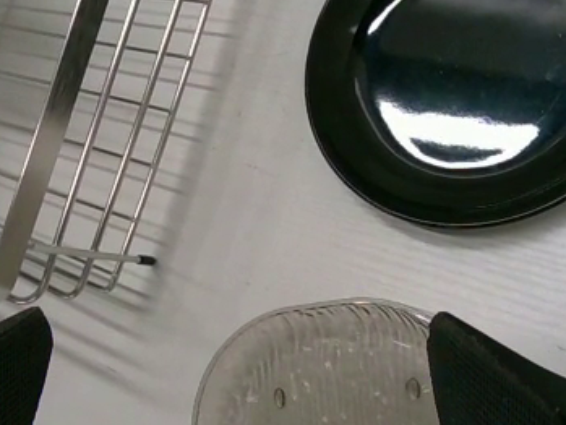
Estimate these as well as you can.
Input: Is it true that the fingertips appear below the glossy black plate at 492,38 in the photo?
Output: Yes.
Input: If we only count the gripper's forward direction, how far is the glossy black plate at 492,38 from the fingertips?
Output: 16.3 centimeters ahead.
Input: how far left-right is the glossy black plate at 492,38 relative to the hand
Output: Something like 10.3 centimeters right.
